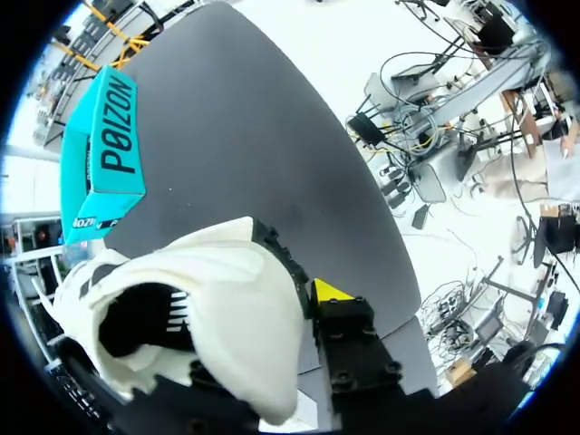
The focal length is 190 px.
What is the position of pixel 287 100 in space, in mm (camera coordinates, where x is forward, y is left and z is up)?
(322, 12, 218)

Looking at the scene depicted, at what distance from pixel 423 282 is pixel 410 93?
1216 millimetres

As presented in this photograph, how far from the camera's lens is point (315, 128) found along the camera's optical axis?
32.2cm

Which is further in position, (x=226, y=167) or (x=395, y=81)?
(x=395, y=81)

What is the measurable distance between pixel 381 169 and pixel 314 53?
0.971m

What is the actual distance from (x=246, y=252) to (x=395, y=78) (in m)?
1.050

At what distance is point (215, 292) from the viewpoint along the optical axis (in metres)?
0.068

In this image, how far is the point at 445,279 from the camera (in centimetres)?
105.9

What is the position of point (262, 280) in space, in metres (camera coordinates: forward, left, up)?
(0.085, 0.015, -0.031)

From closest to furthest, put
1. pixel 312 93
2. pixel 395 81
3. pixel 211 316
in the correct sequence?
pixel 211 316, pixel 312 93, pixel 395 81

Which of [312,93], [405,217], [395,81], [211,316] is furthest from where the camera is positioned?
[405,217]

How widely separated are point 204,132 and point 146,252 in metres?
0.307

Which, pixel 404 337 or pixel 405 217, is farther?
pixel 405 217

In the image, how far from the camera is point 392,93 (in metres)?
0.708

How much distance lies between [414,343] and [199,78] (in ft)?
2.747

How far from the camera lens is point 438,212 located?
1.061 meters

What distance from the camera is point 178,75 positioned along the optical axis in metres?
0.331

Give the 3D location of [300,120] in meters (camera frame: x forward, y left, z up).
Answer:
(0.322, -0.012, 0.169)

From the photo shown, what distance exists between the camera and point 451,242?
41.49 inches

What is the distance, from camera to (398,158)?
0.925 metres

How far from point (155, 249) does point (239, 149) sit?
0.293 metres

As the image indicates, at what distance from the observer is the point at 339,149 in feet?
1.053

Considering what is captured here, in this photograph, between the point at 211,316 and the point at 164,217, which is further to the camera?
the point at 164,217
